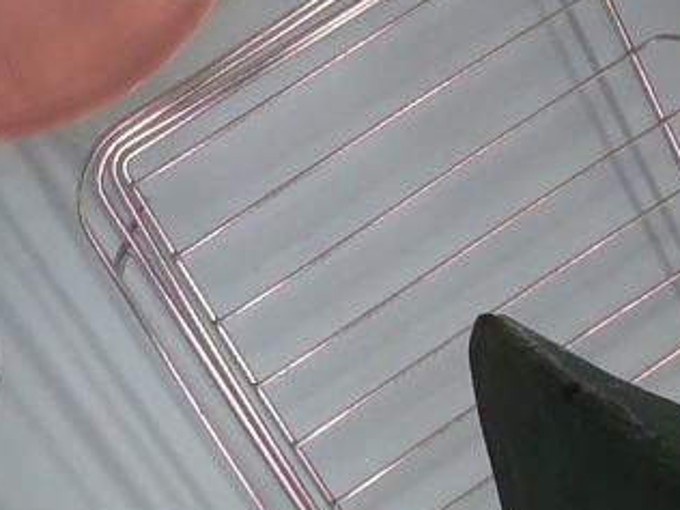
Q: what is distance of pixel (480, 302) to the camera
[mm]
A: 369 millimetres
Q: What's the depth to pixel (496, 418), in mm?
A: 140 millimetres
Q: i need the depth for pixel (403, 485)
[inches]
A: 14.6 inches
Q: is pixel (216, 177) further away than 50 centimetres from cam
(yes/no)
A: No
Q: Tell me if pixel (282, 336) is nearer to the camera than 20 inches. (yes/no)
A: Yes
